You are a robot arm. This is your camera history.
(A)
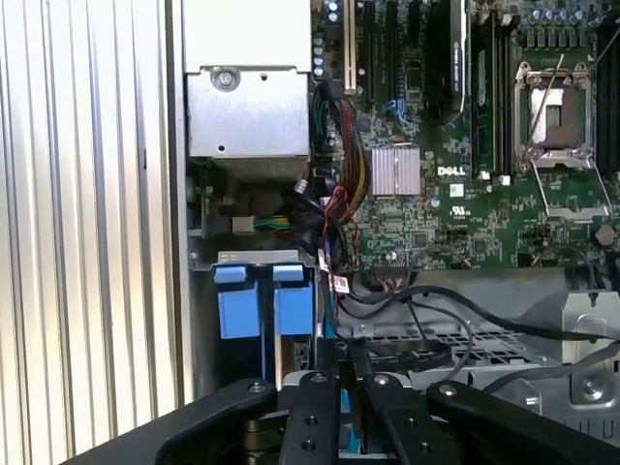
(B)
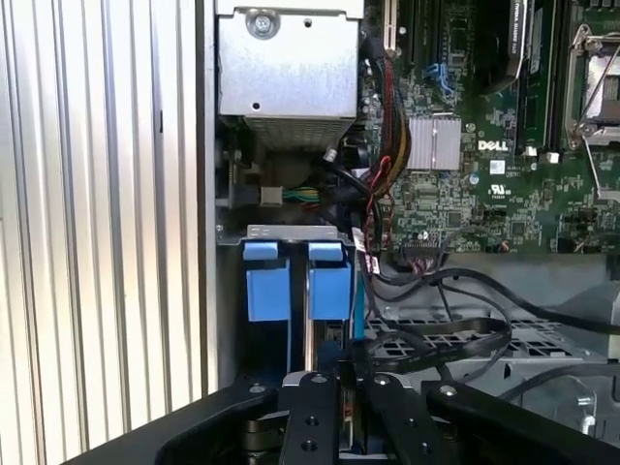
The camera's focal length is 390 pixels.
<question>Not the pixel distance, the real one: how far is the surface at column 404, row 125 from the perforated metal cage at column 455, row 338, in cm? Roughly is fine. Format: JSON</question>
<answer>{"value_cm": 17}</answer>
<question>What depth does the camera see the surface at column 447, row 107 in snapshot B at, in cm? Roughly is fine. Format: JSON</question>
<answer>{"value_cm": 32}</answer>
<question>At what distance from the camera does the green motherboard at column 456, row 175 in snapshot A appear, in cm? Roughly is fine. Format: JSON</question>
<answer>{"value_cm": 35}</answer>
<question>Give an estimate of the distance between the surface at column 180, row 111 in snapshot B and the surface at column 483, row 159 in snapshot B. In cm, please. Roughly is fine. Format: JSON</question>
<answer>{"value_cm": 26}</answer>
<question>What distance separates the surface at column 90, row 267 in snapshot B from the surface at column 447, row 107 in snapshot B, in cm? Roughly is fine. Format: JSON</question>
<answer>{"value_cm": 33}</answer>
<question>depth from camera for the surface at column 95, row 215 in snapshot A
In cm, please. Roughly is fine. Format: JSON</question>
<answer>{"value_cm": 35}</answer>
